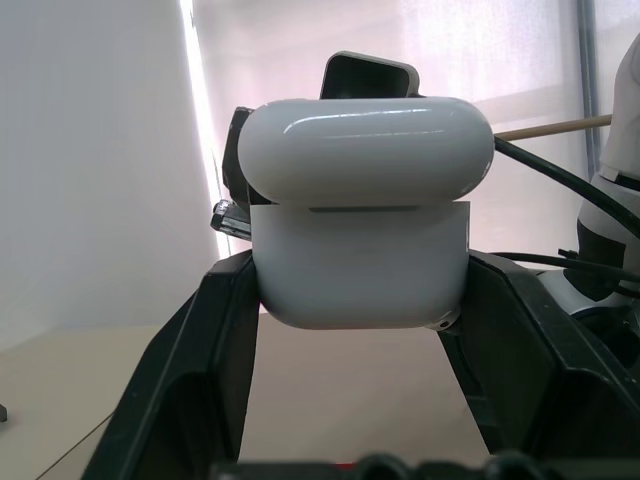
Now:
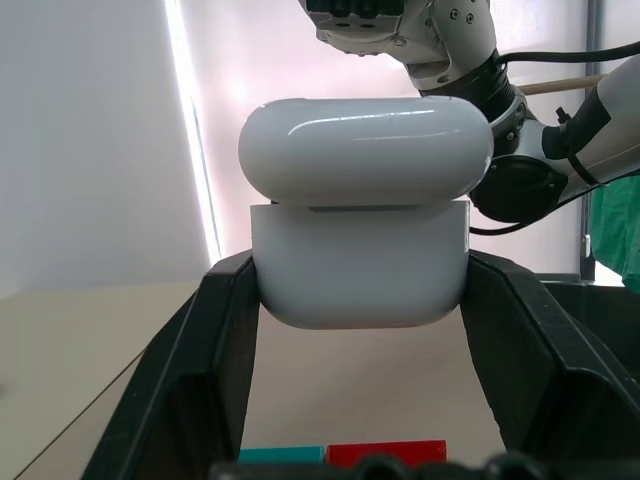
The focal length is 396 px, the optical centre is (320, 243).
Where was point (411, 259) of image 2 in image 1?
moved
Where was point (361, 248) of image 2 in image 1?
moved
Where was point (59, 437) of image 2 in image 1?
[57, 464]
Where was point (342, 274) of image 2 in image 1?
moved
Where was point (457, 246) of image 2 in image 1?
on the gripper
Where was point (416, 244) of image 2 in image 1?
moved
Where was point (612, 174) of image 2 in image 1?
moved
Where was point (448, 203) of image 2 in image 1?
on the gripper
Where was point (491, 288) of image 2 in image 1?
on the gripper
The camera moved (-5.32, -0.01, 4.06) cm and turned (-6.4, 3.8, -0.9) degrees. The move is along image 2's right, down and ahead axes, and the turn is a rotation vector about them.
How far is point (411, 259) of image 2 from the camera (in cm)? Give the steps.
In image 1: it moved, so can't triangulate
Depth ~ 8.5 cm
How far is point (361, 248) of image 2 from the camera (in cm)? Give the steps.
In image 1: it moved, so can't triangulate
Depth ~ 8.6 cm
